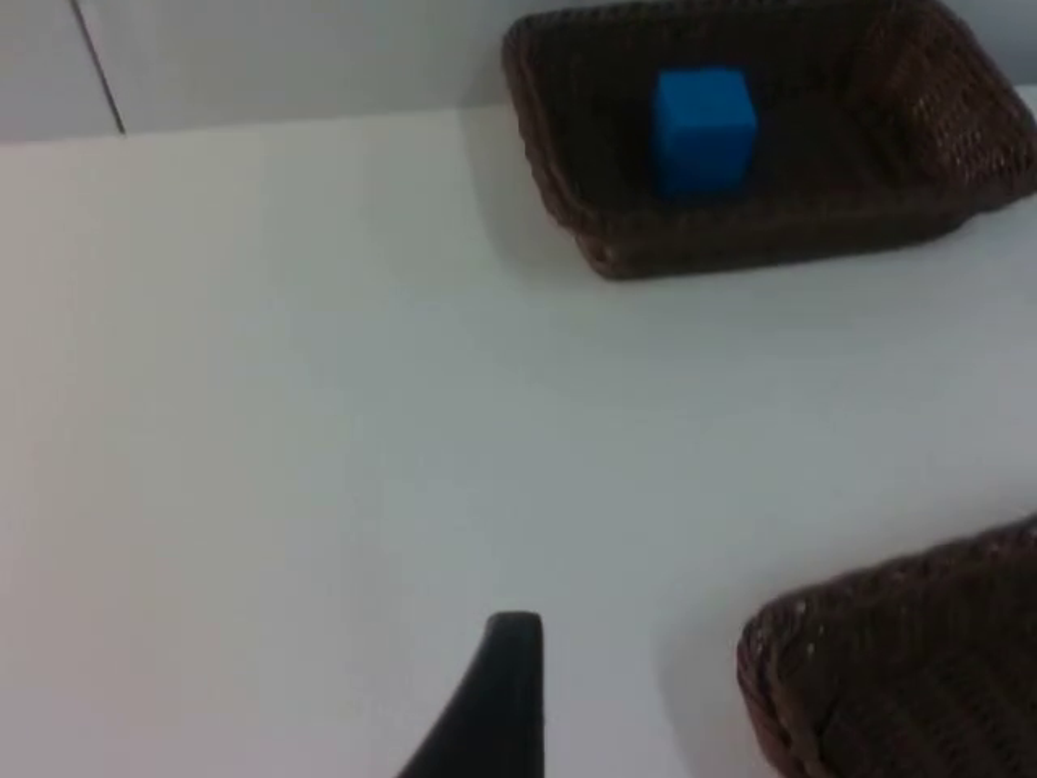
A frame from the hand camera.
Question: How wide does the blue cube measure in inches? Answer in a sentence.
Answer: I'd say 2.3 in.

